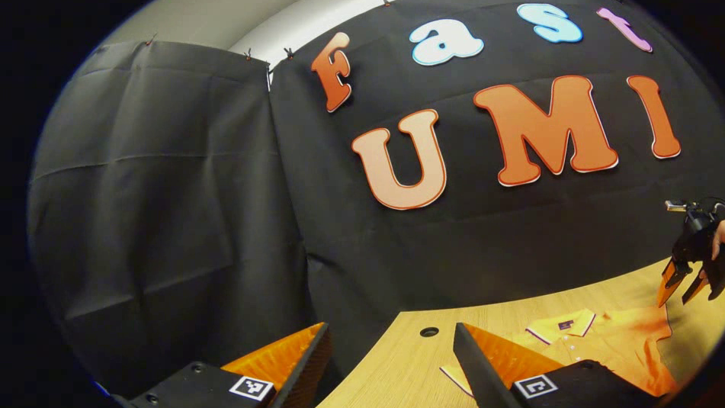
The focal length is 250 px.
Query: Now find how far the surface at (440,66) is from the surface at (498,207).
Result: Close to 51.6 cm.
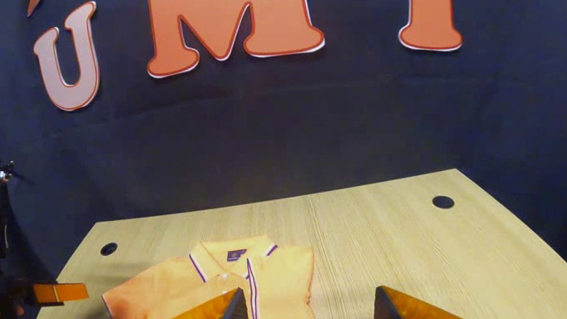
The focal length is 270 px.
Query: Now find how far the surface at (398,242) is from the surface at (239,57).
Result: Close to 48.1 cm.
